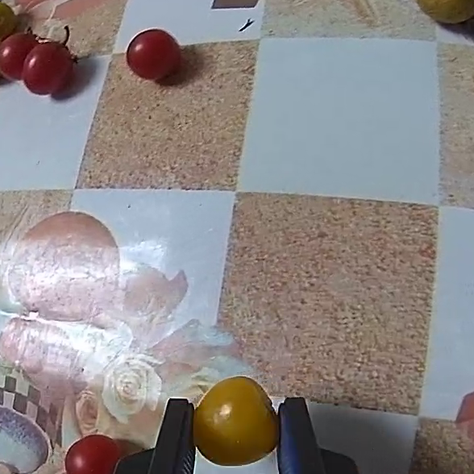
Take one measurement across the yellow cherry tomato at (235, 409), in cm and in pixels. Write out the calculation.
Real size ≈ 2.2 cm
Opposite edges: (235, 376), (235, 466)
Size in pixels = 466 - 376 = 90 px
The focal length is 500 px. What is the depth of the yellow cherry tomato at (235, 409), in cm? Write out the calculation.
Depth = focal length * real size / size in pixels = 500 * 2.2 / 90 = 12.2 cm
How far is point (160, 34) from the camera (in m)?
0.166
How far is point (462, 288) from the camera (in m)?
0.137
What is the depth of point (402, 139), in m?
0.150
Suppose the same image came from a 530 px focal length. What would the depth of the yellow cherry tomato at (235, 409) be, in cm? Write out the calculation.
Depth = focal length * real size / size in pixels = 530 * 2.2 / 90 = 13.0 cm
